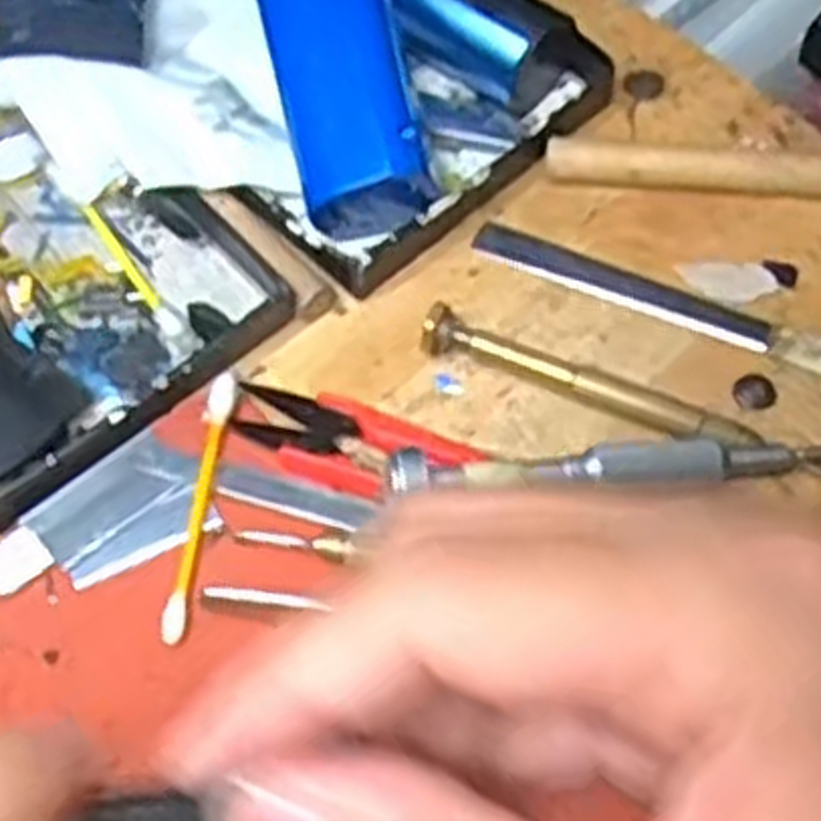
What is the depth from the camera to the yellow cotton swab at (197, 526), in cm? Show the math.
Opposite edges: (229, 372), (168, 646)
Real size across the line of sight ≈ 6.9 cm
Size in the image = √((229 - 168)² + (646 - 372)²) = 281 px
Focal length ≈ 1390 px
Distance from the camera = focal length × real size / size in the image = 1390 × 6.9 / 281 = 34.1 cm
